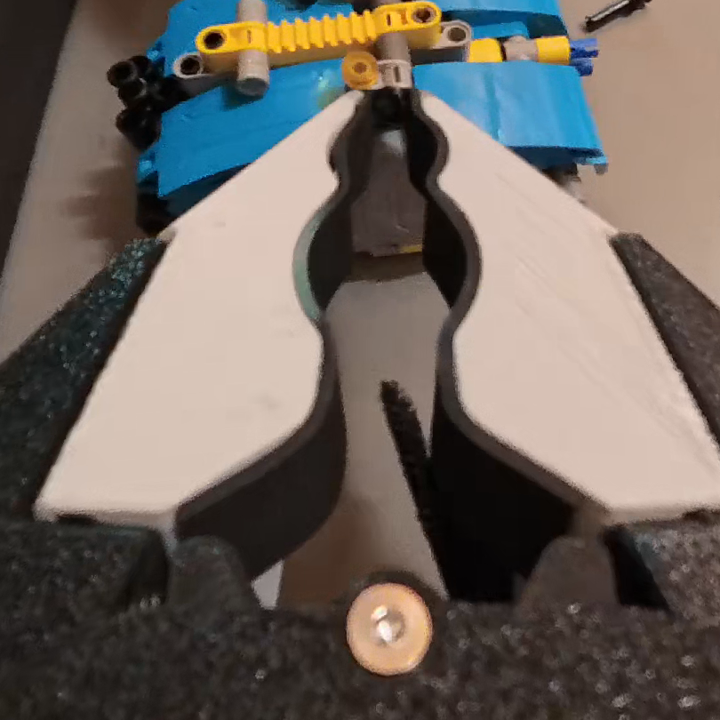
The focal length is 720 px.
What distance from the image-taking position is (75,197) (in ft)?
0.717

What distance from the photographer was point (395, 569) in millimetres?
187

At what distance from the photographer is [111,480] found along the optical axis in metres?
0.072

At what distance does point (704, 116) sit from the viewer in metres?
0.204

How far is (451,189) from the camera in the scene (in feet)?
0.330

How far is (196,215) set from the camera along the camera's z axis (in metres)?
0.099

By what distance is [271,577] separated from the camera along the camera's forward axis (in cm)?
18.7

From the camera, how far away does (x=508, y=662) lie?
0.185 ft
